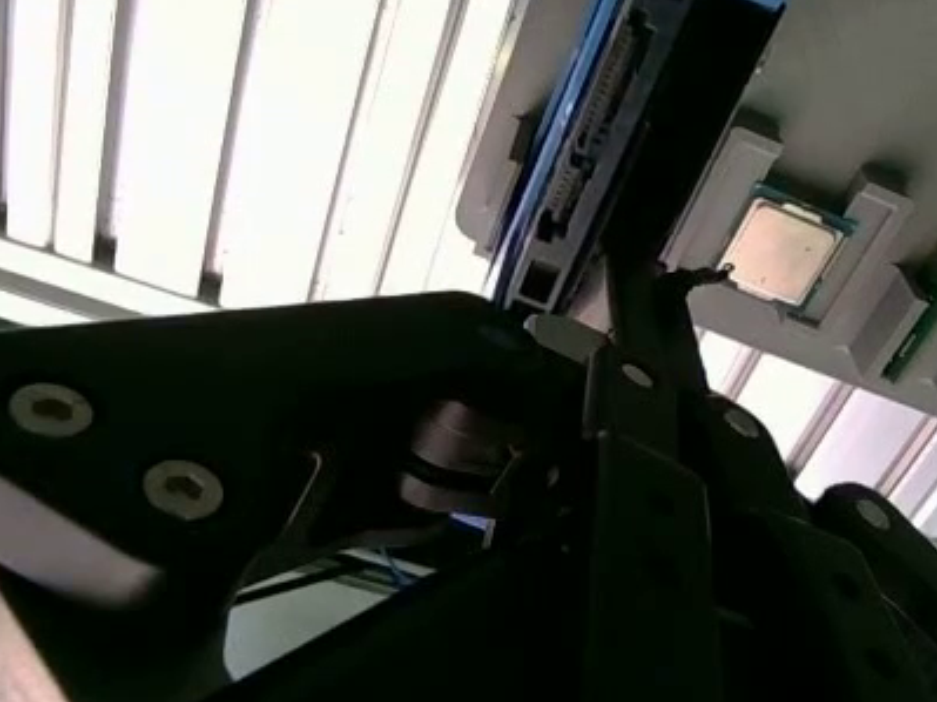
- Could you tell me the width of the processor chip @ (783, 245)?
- 32 mm
